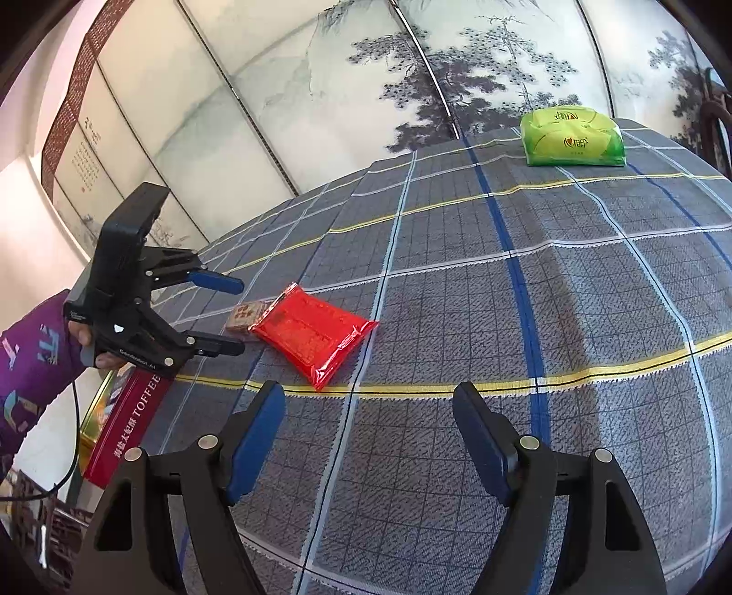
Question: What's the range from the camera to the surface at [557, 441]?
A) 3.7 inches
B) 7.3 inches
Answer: A

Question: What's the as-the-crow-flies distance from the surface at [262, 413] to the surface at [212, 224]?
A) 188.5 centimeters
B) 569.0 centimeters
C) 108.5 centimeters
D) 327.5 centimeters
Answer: C

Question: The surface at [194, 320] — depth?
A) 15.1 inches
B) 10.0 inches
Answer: A

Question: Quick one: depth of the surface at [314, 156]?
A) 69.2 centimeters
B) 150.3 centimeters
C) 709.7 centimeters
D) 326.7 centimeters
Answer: A

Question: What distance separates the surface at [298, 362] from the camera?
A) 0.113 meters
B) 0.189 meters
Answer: B

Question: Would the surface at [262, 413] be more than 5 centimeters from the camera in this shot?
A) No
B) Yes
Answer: B

